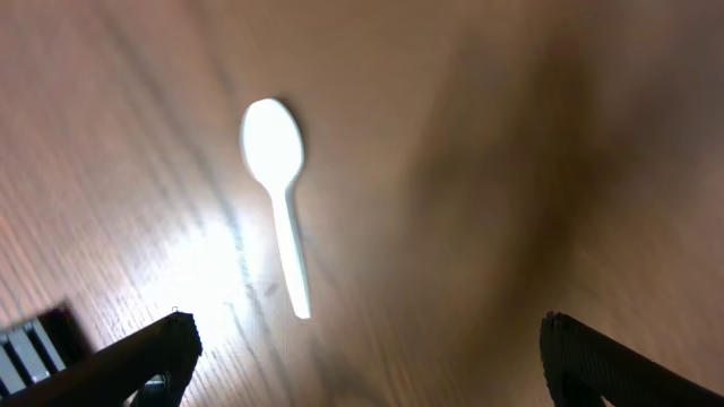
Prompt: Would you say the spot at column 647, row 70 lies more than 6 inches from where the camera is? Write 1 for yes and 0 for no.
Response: 1

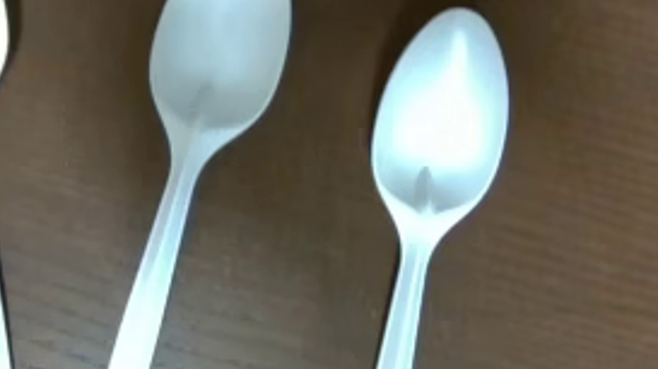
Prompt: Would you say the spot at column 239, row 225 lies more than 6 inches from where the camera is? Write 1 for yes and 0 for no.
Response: 1

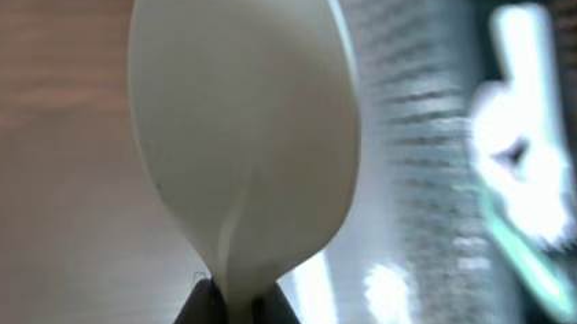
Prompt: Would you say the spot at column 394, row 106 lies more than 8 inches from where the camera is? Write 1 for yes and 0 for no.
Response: 1

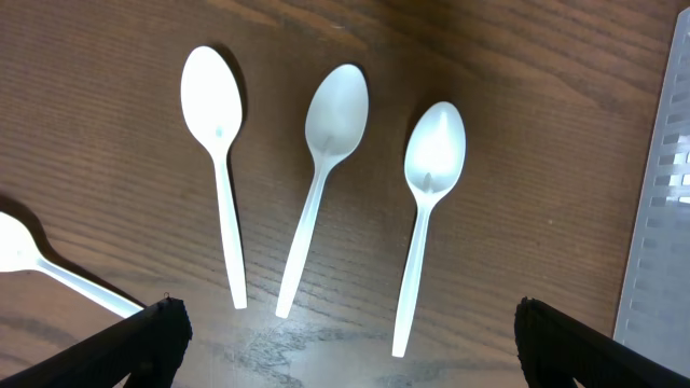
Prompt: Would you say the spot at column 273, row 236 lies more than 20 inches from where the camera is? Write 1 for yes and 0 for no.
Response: 0

